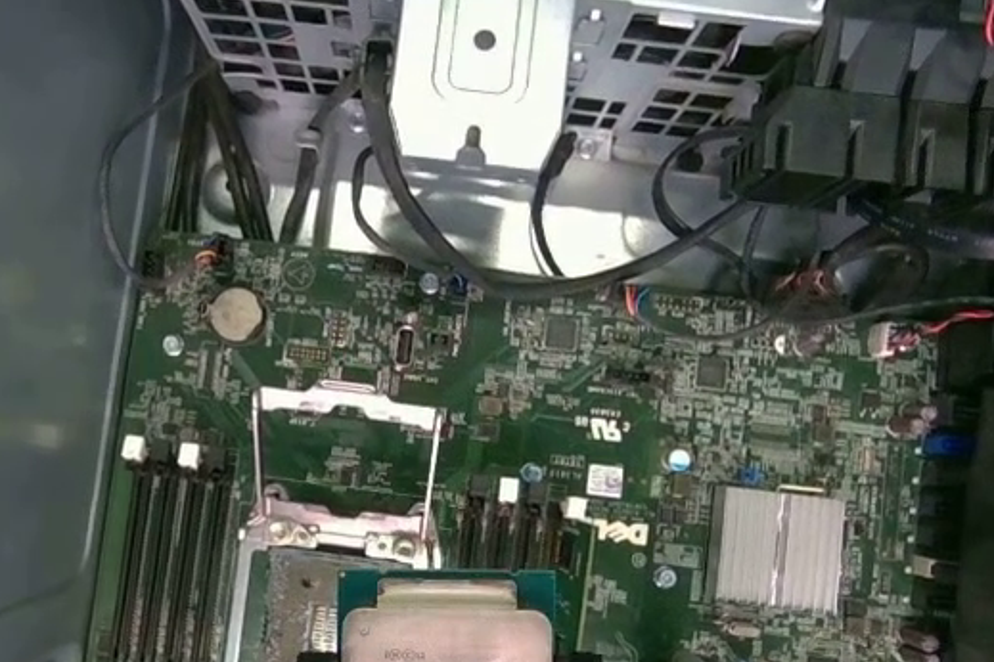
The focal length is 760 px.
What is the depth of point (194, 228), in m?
0.309
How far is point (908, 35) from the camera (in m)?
0.210
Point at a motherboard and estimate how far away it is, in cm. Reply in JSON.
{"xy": [717, 498], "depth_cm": 27.8}
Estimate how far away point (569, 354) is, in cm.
28.8
